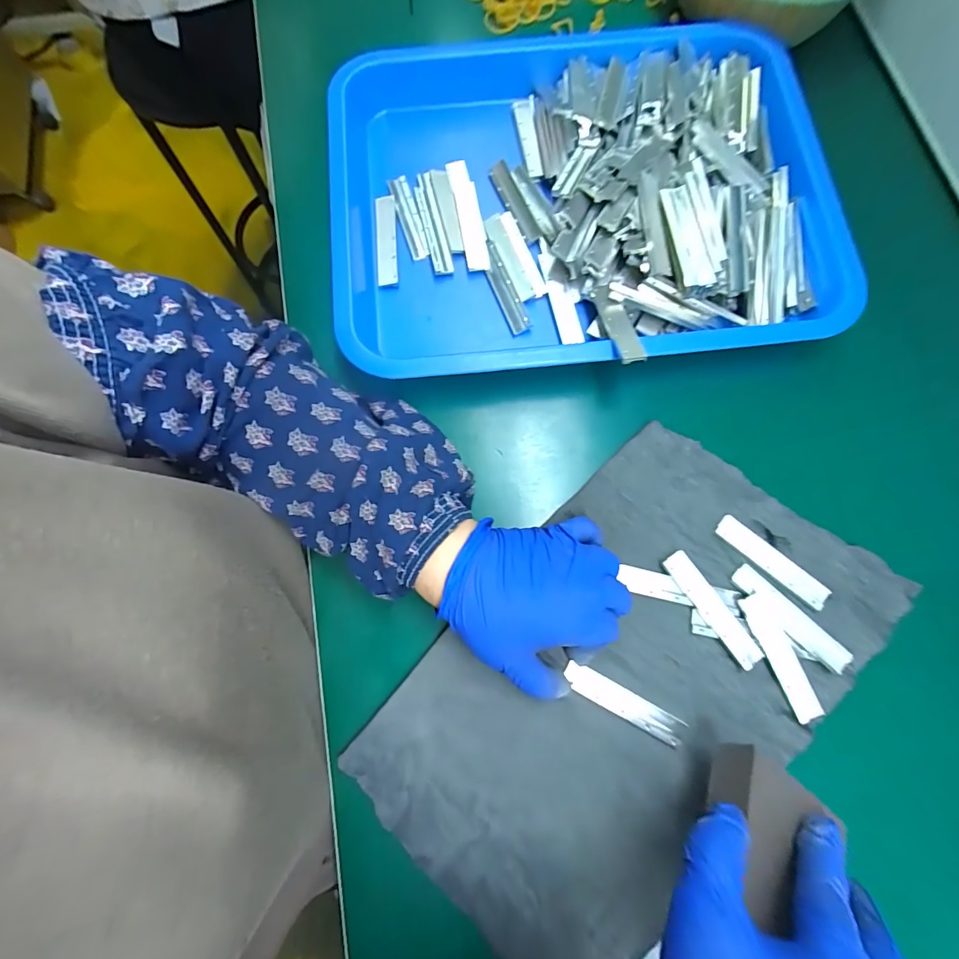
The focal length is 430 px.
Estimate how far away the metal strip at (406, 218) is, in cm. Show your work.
Edge pixels: (396, 178), (421, 260)
True size ≈ 7.3 cm
Apparent size = √((421 - 396)² + (260 - 178)²) = 86 px
Distance from the camera = focal length × true size / apparent size = 430 × 7.3 / 86 = 36.5 cm
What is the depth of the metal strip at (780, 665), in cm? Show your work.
Edge pixels: (750, 595), (815, 721)
True size ≈ 9.2 cm
Apparent size = √((815 - 750)² + (721 - 595)²) = 142 px
Distance from the camera = focal length × true size / apparent size = 430 × 9.2 / 142 = 27.9 cm
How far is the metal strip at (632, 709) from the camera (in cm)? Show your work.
Edge pixels: (564, 670), (682, 737)
True size ≈ 8.8 cm
Apparent size = √((682 - 564)² + (737 - 670)²) = 136 px
Distance from the camera = focal length × true size / apparent size = 430 × 8.8 / 136 = 27.8 cm
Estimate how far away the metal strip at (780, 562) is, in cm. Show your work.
Edge pixels: (719, 521), (825, 602)
True size ≈ 9.2 cm
Apparent size = √((825 - 719)² + (602 - 521)²) = 133 px
Distance from the camera = focal length × true size / apparent size = 430 × 9.2 / 133 = 29.7 cm
